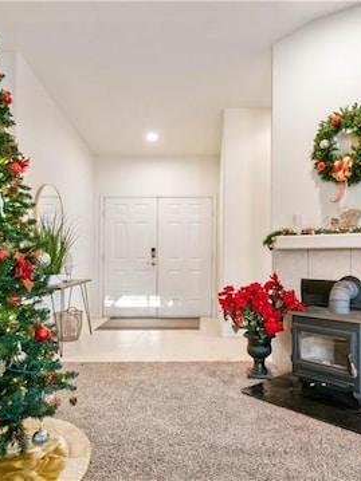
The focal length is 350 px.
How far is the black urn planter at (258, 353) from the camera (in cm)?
274.0
